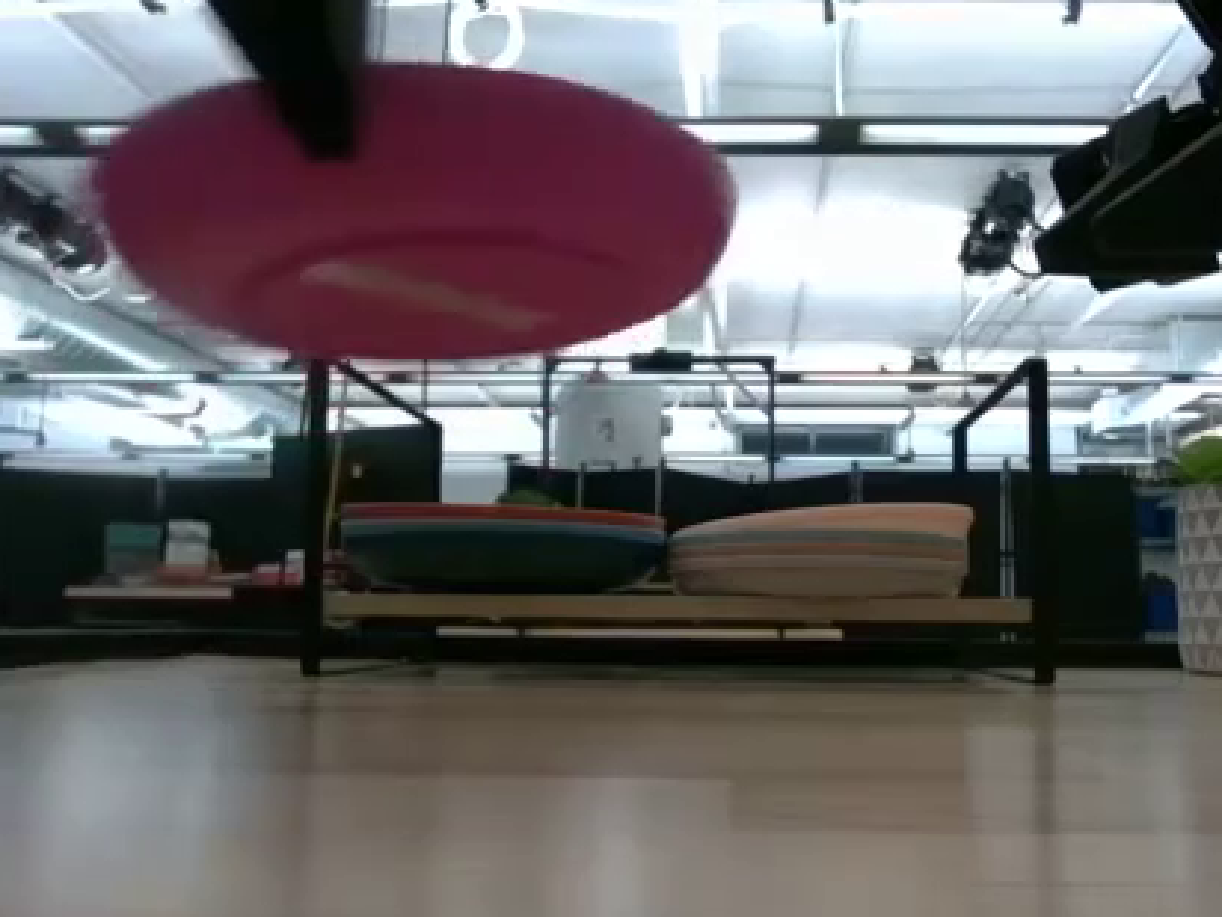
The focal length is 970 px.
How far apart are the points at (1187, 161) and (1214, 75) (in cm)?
8.6
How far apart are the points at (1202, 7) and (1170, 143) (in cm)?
4.6
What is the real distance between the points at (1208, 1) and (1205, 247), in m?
0.099
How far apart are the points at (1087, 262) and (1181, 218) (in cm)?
3.5
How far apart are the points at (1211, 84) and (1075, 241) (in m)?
0.087
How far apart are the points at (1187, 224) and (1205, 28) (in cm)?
10.0
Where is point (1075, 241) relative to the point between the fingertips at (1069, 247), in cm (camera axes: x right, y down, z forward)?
0.7, -0.6, 1.5
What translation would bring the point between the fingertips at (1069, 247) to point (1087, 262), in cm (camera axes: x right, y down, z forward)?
1.1, 0.0, 1.6
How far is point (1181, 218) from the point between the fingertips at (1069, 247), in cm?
3.0
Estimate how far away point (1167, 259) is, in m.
0.311
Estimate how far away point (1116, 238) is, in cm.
26.5
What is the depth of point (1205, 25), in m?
0.317
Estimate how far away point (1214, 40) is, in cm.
31.9
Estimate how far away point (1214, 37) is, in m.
0.318
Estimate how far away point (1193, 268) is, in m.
0.316
